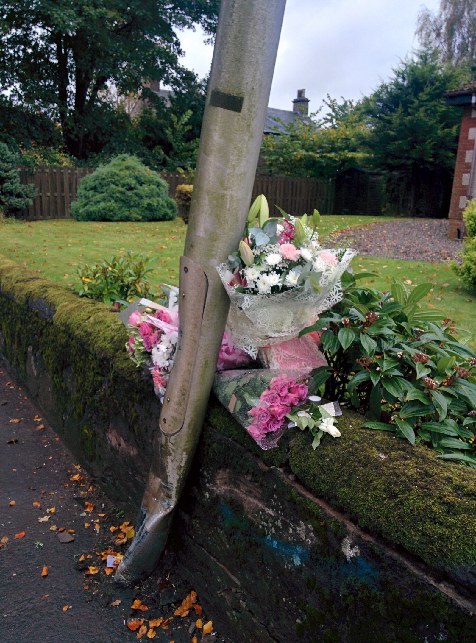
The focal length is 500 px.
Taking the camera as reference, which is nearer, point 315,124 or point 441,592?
point 441,592

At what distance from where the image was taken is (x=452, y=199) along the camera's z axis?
14305mm

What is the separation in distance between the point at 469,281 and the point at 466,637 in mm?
6286

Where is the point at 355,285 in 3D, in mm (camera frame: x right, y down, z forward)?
(624, -193, 2656)

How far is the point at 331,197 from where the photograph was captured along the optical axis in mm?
24406

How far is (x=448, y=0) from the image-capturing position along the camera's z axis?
2773 centimetres

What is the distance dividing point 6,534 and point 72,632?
95 cm

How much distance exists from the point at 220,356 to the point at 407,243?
35.1ft

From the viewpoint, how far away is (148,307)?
113 inches

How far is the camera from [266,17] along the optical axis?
1934 millimetres

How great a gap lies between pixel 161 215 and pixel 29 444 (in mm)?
13501

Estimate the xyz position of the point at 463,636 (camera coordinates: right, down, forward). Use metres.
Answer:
(0.60, 0.84, 1.34)

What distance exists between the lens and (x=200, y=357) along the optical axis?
2.23 m

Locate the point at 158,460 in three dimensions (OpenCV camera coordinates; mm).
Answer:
(-389, 678, 2449)

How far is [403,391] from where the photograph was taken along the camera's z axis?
78.4 inches

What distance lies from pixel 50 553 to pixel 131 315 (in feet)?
4.86

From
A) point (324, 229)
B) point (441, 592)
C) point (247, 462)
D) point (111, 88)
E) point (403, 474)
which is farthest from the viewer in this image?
point (111, 88)

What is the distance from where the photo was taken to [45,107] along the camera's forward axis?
74.4 feet

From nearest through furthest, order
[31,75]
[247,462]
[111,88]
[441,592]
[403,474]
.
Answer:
[441,592] < [403,474] < [247,462] < [31,75] < [111,88]

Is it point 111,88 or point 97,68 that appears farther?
point 111,88

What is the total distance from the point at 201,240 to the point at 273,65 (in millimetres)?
761

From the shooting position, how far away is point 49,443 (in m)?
4.16

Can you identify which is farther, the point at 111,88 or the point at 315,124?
the point at 111,88
